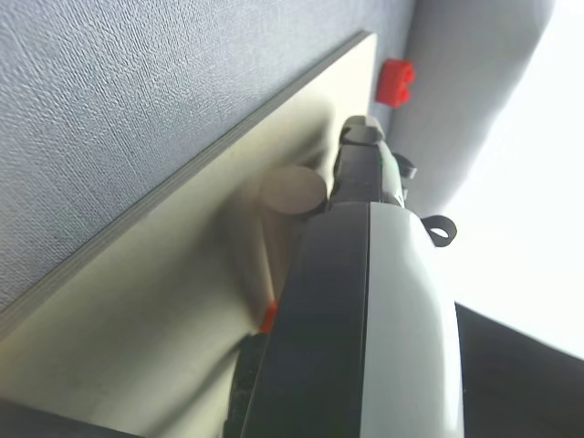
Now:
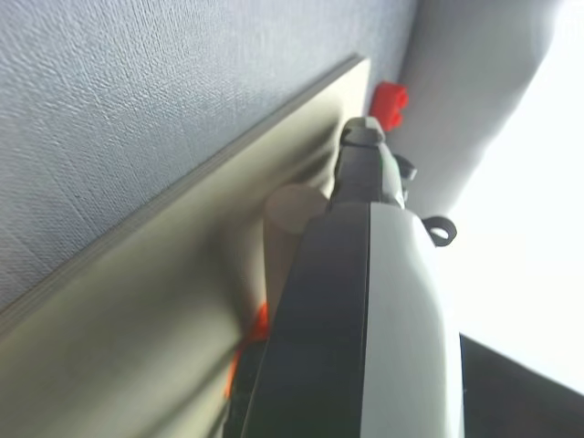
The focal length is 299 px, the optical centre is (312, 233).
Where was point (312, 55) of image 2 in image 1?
[322, 29]
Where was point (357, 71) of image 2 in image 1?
[364, 46]
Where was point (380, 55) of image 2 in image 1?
[385, 31]
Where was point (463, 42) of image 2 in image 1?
[466, 16]
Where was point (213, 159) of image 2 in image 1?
[237, 126]
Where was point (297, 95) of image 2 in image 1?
[308, 68]
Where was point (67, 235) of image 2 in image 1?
[122, 187]
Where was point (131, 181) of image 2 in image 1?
[171, 141]
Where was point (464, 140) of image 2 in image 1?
[469, 115]
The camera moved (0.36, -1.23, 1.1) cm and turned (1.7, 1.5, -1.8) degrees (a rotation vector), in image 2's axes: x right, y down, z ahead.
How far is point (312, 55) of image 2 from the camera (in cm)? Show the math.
In image 1: (322, 29)
Lens distortion: small
Corrected for the turn = (322, 29) rotated by (-1.7, -1.5, 1.8) degrees = (320, 42)
Disparity in y = 42 - 55 = -13 px
Pixels from centre = 42 - 233 = -191 px
Depth = (focal length · move down - pixels from centre · move ahead) / disparity = (299 · (-1.23) - (-191) · 1.1) / (-13) = (-367.77 - (-210.1)) / (-13) = -157.67 / (-13) = 12.1 cm
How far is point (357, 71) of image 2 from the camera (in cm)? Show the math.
In image 1: (364, 46)
Lens distortion: small
Corrected for the turn = (364, 46) rotated by (-1.7, -1.5, 1.8) degrees = (361, 60)
Disparity in y = 60 - 71 = -11 px
Pixels from centre = 60 - 233 = -173 px
Depth = (focal length · move down - pixels from centre · move ahead) / disparity = (299 · (-1.23) - (-173) · 1.1) / (-11) = (-367.77 - (-190.3)) / (-11) = -177.47 / (-11) = 16.1 cm
